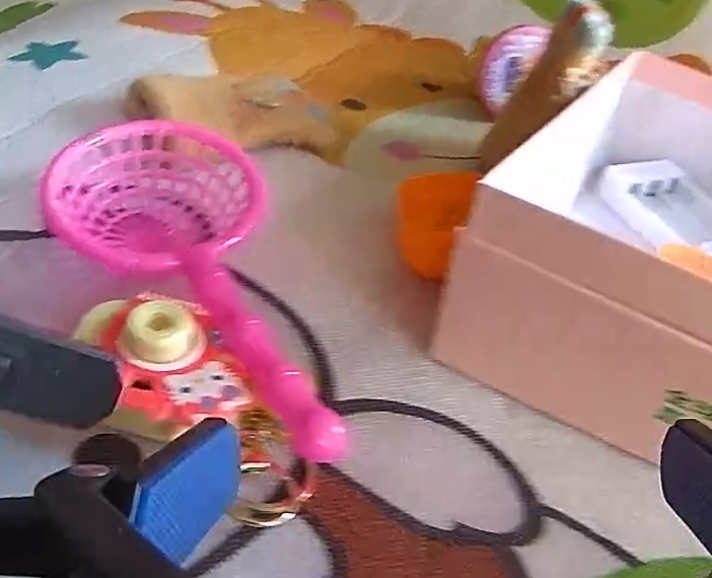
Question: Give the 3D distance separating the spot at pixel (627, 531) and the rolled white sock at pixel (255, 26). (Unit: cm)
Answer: I can't spot any rolled white sock.

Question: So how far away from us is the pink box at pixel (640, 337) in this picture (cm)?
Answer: Judging by eye, the pink box at pixel (640, 337) is 20.3cm from the camera.

